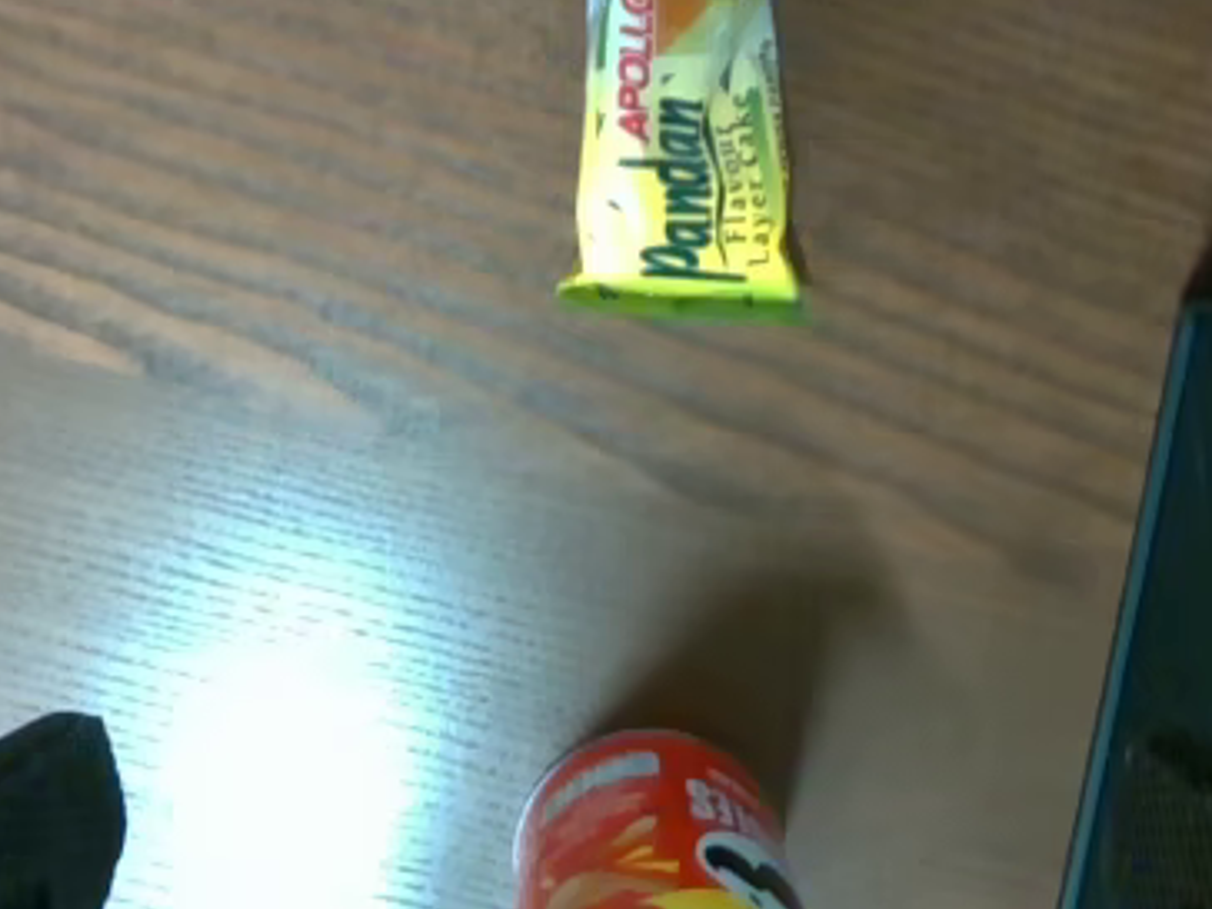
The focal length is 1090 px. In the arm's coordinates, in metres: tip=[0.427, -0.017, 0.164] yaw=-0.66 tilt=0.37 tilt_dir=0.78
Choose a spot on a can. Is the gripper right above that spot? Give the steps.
Can: pixel (660, 907)
Going straight down, the gripper lands at: (569, 466)
Error right in the picture ~ 0.017 m
Error up in the picture ~ -0.071 m
Picture right, in the arm's axes = (cos(yaw), sin(yaw)) = (cos(-0.66), sin(-0.66)) = (0.790, -0.613)
Picture up, in the arm's axes = (-sin(yaw), cos(yaw)) = (0.613, 0.790)
Move = error right * picture right + error up * picture up = 0.017 * (0.790, -0.613) + (-0.071) * (0.613, 0.790) = (-0.030, -0.067) m
Goal = tip + move = (0.427, -0.017) + (-0.030, -0.067) = (0.397, -0.084) m
Distance to move = sqrt((-0.030)**2 + (-0.067)**2) = 0.073 m
Lined up (within 0.02 m)? 0.073 >= 0.02, so no
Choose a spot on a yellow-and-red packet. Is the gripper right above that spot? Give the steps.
Yellow-and-red packet: pixel (684, 178)
Going straight down, the gripper lands at: (569, 466)
Error right in the picture ~ 0.025 m
Error up in the picture ~ 0.067 m
Picture right, in the arm's axes = (cos(yaw), sin(yaw)) = (cos(-0.66), sin(-0.66)) = (0.790, -0.613)
Picture up, in the arm's axes = (-sin(yaw), cos(yaw)) = (0.613, 0.790)
Move = error right * picture right + error up * picture up = 0.025 * (0.790, -0.613) + 0.067 * (0.613, 0.790) = (0.061, 0.038) m
Goal = tip + move = (0.427, -0.017) + (0.061, 0.038) = (0.488, 0.021) m
Distance to move = sqrt(0.061**2 + 0.038**2) = 0.072 m
Lined up (within 0.02 m)? 0.072 >= 0.02, so no
